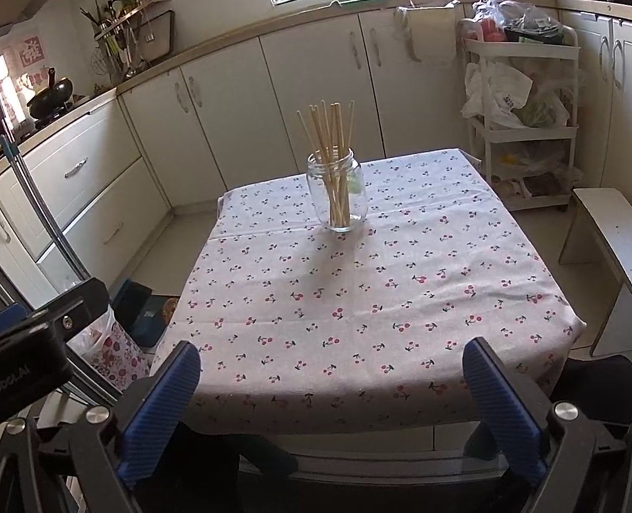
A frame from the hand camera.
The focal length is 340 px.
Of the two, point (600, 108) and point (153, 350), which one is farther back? Point (153, 350).
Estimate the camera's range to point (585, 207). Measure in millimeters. 627 millimetres.
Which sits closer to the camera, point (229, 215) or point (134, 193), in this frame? Point (229, 215).
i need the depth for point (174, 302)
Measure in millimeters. 916 millimetres.
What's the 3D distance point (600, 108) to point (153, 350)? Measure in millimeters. 1632 millimetres.
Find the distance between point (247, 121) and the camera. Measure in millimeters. 1252 millimetres.
